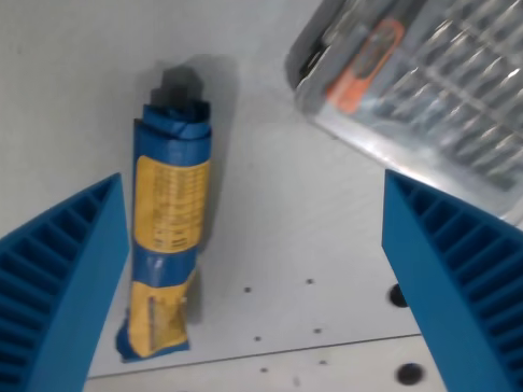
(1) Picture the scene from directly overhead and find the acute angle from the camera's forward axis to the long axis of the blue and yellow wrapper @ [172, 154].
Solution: 11°.
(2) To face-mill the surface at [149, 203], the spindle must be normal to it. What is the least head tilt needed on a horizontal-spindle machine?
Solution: 55°.
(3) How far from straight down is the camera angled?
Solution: 29°.
